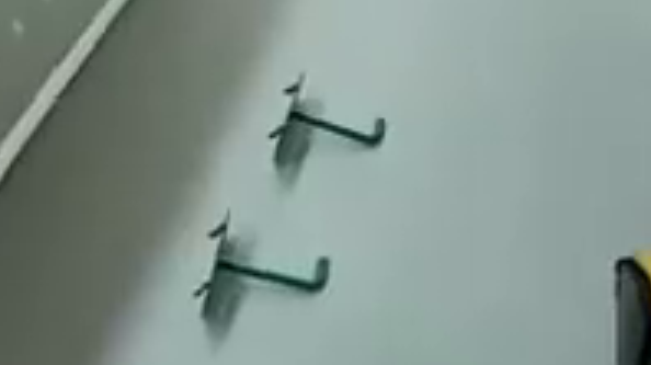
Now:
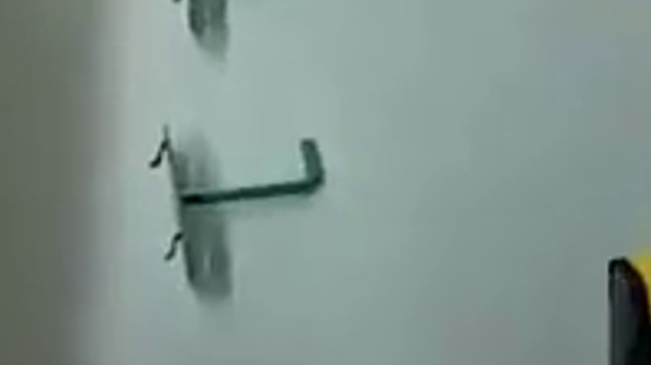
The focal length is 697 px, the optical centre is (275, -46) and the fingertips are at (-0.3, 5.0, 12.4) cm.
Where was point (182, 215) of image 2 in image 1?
[215, 272]
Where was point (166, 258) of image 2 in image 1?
[193, 295]
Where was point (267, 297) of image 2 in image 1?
[264, 356]
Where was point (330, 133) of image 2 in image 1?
[347, 259]
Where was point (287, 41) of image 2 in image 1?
[344, 190]
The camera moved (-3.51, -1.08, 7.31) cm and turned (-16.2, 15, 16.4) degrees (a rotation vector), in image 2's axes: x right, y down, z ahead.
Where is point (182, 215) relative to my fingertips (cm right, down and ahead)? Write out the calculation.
Same point in image 1: (215, 272)
Lens distortion: too large to triangulate
Depth by eye ~ 18.1 cm
Right of the camera ~ -2.6 cm
Down from the camera ~ 7.2 cm
Offset = (right, down, depth) - fingertips = (-2.6, 7.2, 18.1) - (-0.3, 5.0, 12.4) = (-2.3, 2.2, 5.7) cm
Would closing now pinch that exact spot? no
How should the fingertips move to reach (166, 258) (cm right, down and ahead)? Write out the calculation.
Same point in image 1: (193, 295)
Lens distortion: too large to triangulate
Depth by eye ~ 16.7 cm
Right of the camera ~ -2.8 cm
Down from the camera ~ 7.9 cm
Offset = (right, down, depth) - fingertips = (-2.8, 7.9, 16.7) - (-0.3, 5.0, 12.4) = (-2.5, 2.9, 4.3) cm
Would closing now pinch that exact spot? no
